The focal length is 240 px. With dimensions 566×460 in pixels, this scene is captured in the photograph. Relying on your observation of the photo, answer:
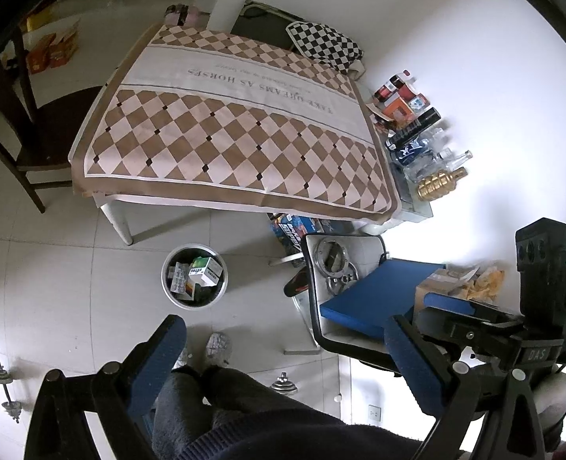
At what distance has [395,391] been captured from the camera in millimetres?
869

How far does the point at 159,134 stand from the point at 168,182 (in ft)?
0.365

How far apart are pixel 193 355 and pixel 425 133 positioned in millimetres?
1320

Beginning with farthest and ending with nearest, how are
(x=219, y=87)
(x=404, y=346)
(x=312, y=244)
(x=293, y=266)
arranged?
(x=293, y=266) > (x=312, y=244) > (x=219, y=87) > (x=404, y=346)

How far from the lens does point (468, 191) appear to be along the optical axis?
0.703 metres

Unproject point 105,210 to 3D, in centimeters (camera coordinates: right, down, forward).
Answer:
(-53.6, -6.9, 58.5)

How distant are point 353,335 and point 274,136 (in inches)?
25.38

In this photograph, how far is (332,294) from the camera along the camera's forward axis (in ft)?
2.836

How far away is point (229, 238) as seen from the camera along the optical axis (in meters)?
1.239

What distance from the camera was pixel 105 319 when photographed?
0.816 meters

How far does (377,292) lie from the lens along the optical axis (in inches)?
30.81

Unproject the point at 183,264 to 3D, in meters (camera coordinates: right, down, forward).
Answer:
(-0.383, 0.128, 0.869)

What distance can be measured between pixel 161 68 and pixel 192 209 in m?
0.787

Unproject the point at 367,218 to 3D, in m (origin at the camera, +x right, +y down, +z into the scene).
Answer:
(0.271, -0.038, 0.746)

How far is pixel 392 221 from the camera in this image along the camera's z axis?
101.5 cm

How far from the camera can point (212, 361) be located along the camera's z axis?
0.907m

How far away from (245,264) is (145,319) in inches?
22.81

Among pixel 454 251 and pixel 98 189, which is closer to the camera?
pixel 98 189

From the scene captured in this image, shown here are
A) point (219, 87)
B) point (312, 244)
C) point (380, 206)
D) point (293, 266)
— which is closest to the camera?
point (219, 87)

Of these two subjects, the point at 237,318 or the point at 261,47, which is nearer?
the point at 261,47

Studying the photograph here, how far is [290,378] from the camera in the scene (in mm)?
1104

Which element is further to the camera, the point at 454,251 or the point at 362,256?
the point at 362,256

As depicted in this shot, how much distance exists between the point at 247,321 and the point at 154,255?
56.5cm
